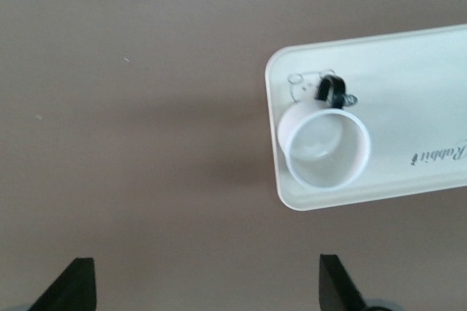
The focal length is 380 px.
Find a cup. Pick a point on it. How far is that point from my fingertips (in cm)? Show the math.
Where the fingertips would meet: at (209, 264), depth ≈ 16.4 cm
Cup: at (323, 138), depth ≈ 50.1 cm
Ahead = object depth − fingertip depth = 50.1 − 16.4 = 33.7 cm
Right of the fingertips ≈ 12.8 cm
Down from the fingertips ≈ -3.9 cm
Straight-line distance = √(ahead² + right² + down²) = √(33.7² + 12.8² + (-3.9)²) = 36.3 cm
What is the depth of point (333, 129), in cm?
49.9
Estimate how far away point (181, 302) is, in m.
0.547
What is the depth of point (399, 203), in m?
0.534
